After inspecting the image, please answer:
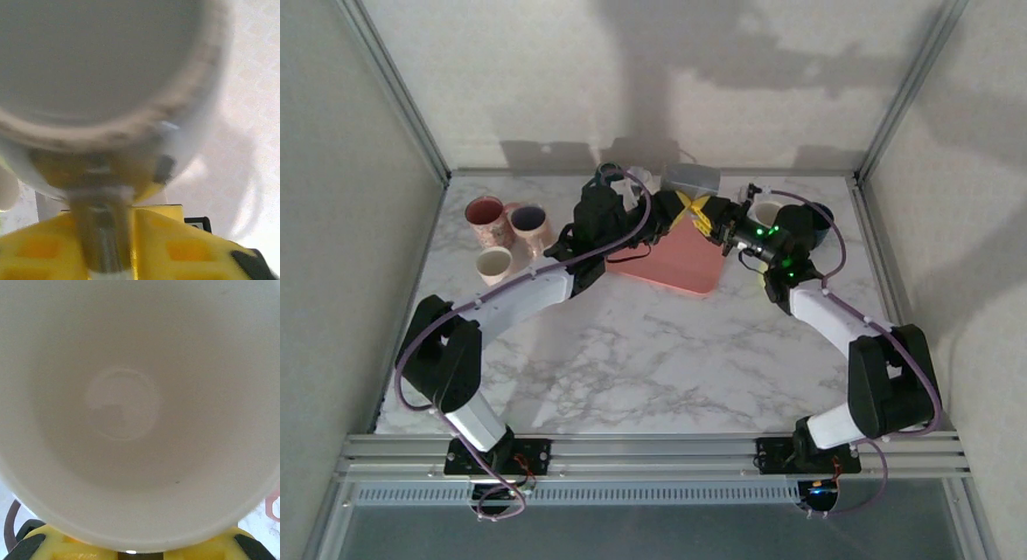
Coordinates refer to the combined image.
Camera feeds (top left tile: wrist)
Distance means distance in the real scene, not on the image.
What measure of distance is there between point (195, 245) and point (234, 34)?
2.158 feet

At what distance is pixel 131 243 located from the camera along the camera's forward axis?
72mm

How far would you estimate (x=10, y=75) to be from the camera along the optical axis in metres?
0.048

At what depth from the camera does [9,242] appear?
0.063 metres

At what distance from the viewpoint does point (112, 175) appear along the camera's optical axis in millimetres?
56

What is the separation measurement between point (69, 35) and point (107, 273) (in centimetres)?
6.1

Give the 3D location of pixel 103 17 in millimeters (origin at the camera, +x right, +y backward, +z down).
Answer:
(-8, -54, -26)

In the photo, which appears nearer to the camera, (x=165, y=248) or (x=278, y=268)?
(x=165, y=248)

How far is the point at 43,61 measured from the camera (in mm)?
50

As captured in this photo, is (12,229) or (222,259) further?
(12,229)

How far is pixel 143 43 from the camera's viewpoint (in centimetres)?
5.4

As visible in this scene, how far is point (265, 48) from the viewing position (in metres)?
0.621

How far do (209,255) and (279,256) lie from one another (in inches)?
25.91

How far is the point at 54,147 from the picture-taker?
4.8 centimetres

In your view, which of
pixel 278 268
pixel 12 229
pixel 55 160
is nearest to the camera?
pixel 55 160

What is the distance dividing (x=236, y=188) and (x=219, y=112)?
0.594 feet

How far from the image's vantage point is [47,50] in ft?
0.166

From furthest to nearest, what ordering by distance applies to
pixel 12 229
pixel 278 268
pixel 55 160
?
pixel 278 268
pixel 12 229
pixel 55 160

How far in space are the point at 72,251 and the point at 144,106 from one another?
1.58 inches

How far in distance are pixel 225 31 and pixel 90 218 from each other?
667 millimetres

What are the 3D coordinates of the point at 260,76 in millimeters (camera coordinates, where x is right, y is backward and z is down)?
(275, -620, -146)

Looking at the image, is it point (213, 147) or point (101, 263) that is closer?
point (101, 263)

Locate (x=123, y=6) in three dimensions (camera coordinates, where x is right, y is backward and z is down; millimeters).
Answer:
(-4, -56, -29)
